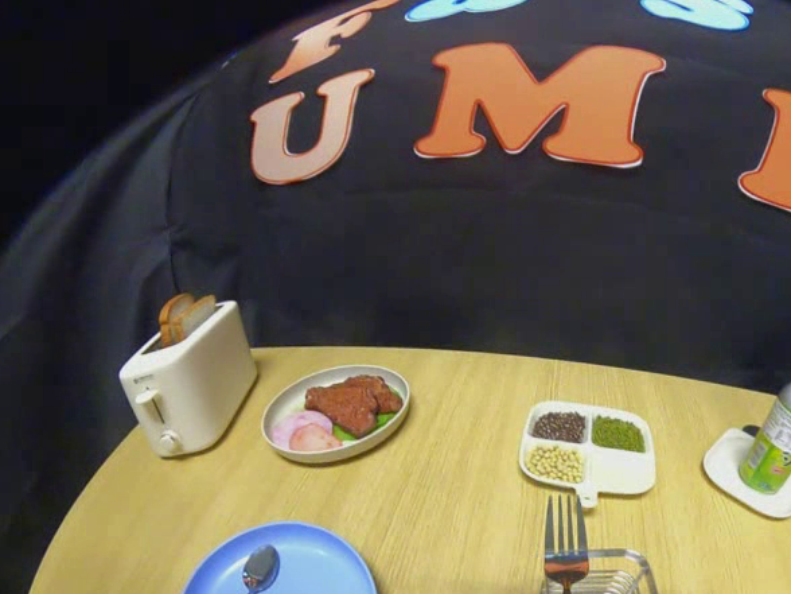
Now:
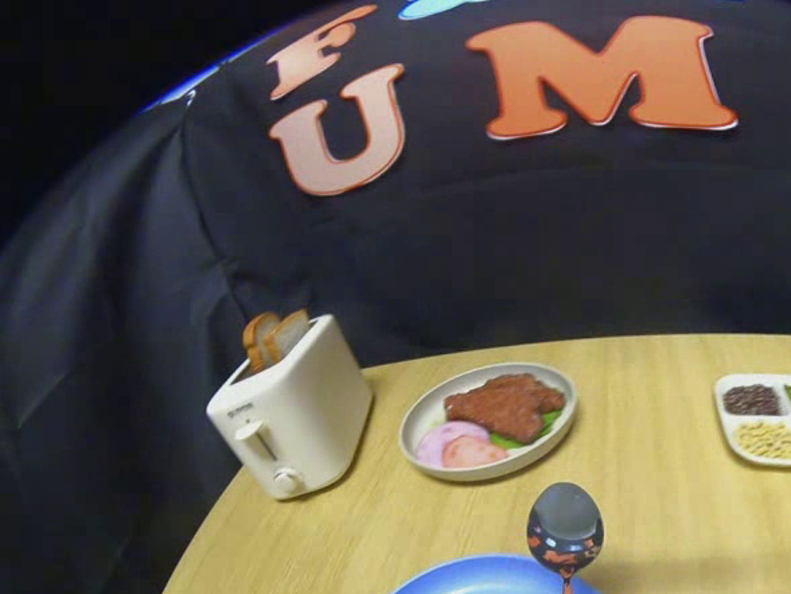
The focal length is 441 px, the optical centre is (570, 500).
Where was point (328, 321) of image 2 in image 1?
[232, 306]
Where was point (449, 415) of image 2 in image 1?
[307, 404]
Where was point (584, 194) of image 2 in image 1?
[482, 217]
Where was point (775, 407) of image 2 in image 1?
[578, 435]
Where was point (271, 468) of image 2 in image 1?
[159, 429]
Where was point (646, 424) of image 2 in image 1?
[460, 435]
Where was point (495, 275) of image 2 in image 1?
[388, 279]
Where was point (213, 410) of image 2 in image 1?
[123, 375]
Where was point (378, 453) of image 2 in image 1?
[246, 428]
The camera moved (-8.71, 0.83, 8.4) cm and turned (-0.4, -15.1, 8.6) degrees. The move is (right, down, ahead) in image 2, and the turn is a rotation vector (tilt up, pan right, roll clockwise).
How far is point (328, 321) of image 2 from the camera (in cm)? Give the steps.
In image 1: (232, 306)
Lens distortion: too large to triangulate
Depth by eye: about 45.6 cm
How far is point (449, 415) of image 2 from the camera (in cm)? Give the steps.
In image 1: (307, 404)
Lens distortion: too large to triangulate
Depth by eye: about 49.5 cm
